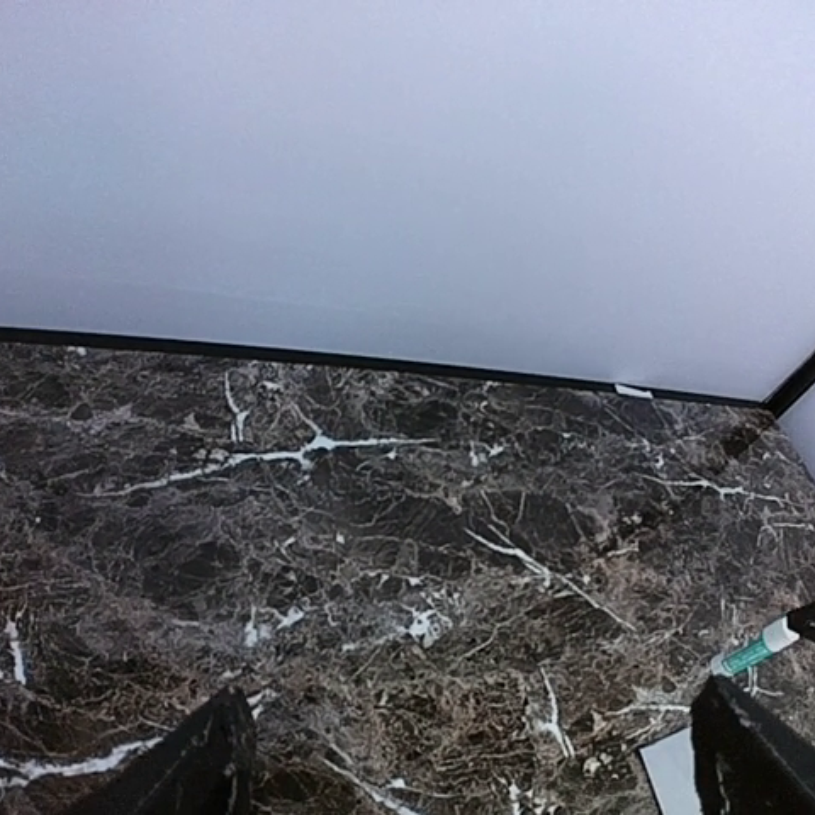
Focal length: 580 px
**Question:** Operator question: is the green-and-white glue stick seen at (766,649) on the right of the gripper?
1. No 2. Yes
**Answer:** 2. Yes

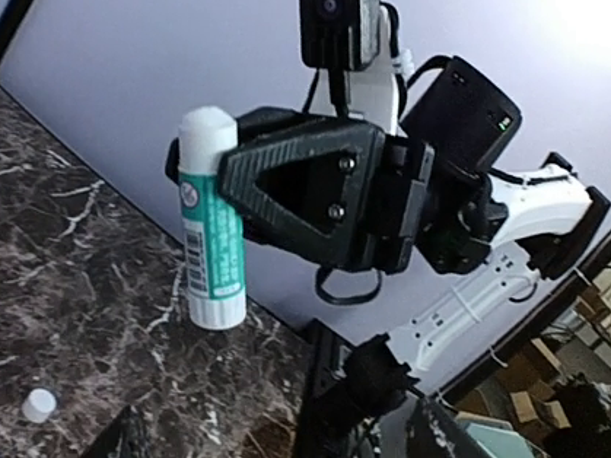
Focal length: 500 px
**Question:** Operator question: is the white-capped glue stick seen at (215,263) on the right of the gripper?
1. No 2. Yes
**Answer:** 1. No

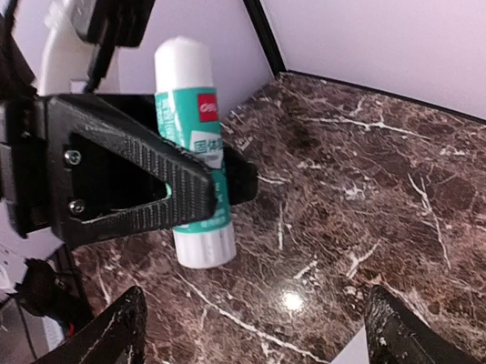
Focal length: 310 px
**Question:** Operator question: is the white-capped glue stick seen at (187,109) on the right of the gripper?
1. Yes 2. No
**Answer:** 2. No

